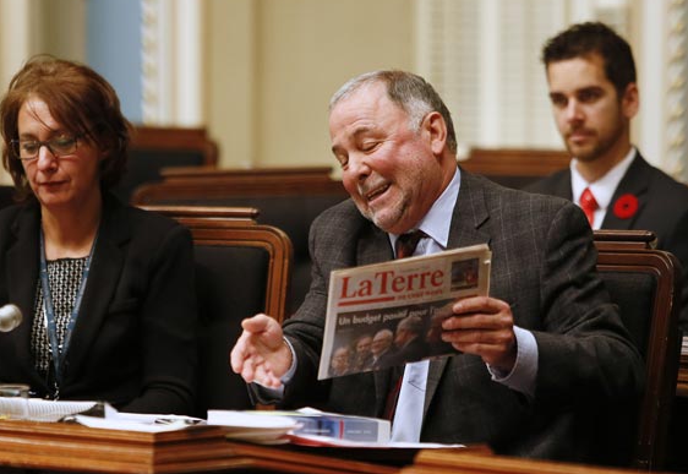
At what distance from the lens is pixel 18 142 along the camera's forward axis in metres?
6.35

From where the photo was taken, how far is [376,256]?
17.9 ft

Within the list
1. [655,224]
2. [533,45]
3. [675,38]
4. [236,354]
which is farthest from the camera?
[533,45]

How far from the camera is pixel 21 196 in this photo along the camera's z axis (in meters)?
6.54

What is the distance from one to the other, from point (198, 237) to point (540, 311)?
1645mm

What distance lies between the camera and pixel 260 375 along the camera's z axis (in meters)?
4.95

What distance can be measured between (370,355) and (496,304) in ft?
0.78

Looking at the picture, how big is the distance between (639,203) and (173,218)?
171 centimetres

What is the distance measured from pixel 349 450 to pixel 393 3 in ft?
37.6

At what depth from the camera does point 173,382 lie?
594cm

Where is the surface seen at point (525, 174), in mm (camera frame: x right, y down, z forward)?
(657, -226, 10097)

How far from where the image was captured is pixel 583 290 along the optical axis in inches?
196

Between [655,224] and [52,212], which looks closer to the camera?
[52,212]

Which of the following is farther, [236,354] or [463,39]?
[463,39]

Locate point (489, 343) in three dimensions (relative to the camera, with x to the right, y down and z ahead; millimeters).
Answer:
(236, 173, 4547)

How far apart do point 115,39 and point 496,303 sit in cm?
1009

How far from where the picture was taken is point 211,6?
1456 cm

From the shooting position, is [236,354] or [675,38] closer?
[236,354]

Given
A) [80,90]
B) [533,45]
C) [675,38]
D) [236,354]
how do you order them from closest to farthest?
1. [236,354]
2. [80,90]
3. [675,38]
4. [533,45]

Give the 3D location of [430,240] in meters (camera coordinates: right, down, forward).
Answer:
(0.16, 0.01, 5.34)

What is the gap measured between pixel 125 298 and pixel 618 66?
2.77 m

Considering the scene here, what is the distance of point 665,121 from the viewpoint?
38.1ft

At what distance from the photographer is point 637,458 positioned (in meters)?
5.15
